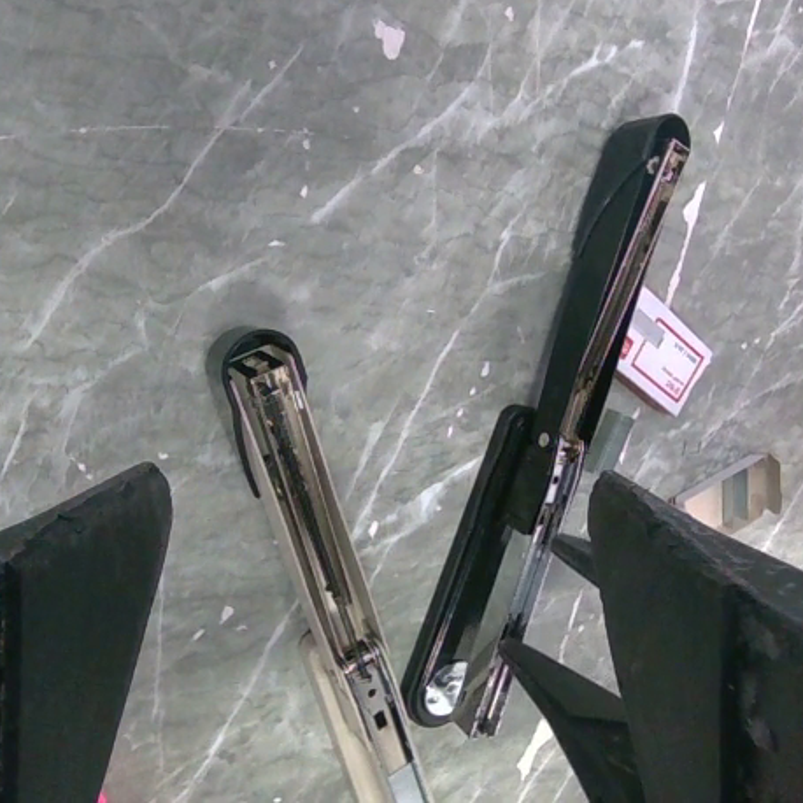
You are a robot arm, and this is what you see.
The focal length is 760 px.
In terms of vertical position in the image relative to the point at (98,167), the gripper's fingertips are further down.
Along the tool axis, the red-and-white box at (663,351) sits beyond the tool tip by 163 millimeters.
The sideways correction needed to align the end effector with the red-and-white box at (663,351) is 128 millimeters right.
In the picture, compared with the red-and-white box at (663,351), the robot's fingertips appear lower.
